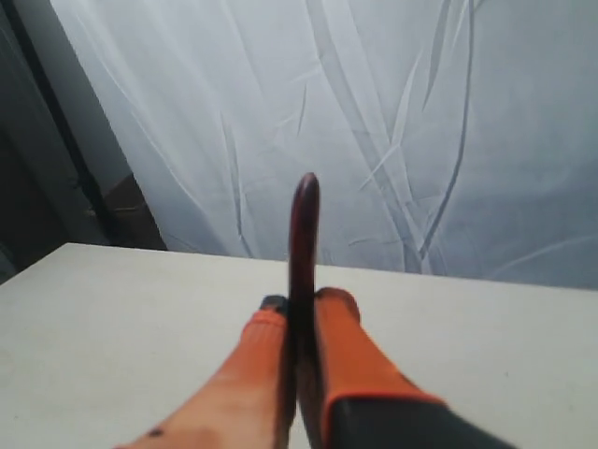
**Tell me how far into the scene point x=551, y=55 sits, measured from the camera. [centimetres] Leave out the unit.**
38.4

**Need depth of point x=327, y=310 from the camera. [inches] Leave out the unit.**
4.1

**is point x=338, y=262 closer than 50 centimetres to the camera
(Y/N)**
N

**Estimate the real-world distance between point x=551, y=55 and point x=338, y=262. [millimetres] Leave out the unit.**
369

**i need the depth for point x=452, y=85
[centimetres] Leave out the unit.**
44.0

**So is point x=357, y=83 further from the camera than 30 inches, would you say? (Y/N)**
N

